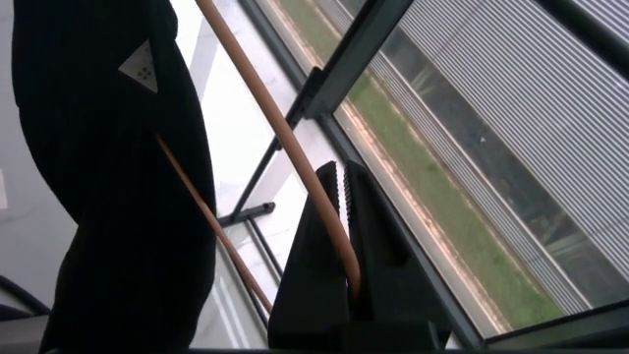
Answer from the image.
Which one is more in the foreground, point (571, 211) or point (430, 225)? Point (571, 211).
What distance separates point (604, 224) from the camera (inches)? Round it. 41 inches.
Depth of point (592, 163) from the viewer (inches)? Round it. 41 inches.
